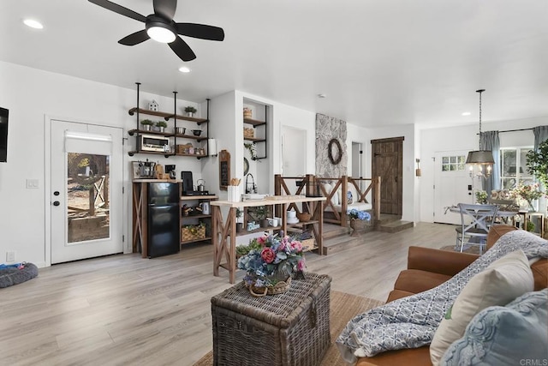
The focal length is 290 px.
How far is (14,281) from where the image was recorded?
328cm

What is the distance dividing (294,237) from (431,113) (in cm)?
438

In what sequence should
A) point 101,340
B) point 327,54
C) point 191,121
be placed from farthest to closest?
point 191,121 → point 327,54 → point 101,340

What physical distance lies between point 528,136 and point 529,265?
7.25 meters

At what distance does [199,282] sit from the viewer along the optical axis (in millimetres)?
3383

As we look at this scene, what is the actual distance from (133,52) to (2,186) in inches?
93.8

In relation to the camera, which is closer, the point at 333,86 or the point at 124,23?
the point at 124,23

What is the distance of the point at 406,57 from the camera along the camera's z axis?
11.5 ft

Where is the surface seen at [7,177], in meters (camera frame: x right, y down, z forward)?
(-3.40, -0.07, 3.69)

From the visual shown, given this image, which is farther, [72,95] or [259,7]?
[72,95]

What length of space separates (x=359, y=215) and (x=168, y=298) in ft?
13.0

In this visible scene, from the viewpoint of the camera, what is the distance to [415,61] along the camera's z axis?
3617 mm

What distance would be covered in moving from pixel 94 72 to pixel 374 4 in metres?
3.66

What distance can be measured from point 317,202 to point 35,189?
13.2ft

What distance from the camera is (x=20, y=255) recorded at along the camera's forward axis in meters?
3.79

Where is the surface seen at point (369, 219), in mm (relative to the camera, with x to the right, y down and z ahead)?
(2097, 809, 6367)

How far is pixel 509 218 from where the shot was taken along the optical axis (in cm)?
579

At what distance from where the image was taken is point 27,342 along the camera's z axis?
2158 millimetres

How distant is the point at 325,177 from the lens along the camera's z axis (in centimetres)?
669

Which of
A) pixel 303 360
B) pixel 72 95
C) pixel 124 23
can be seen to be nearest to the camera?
pixel 303 360

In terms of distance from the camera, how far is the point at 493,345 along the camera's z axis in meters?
0.82

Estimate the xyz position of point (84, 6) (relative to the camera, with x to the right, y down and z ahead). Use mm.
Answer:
(-1642, -1527, 2510)

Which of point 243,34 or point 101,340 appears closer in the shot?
point 101,340
